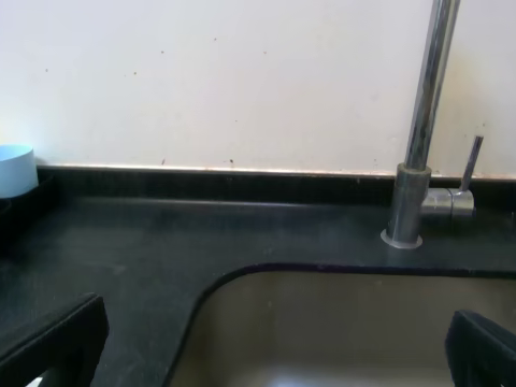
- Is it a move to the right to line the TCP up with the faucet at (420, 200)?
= yep
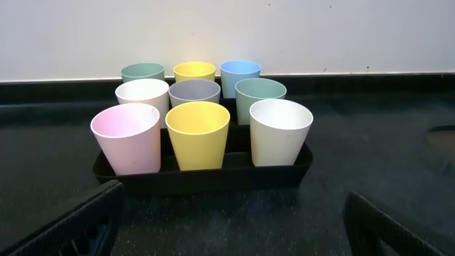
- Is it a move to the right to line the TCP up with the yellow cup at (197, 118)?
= nope
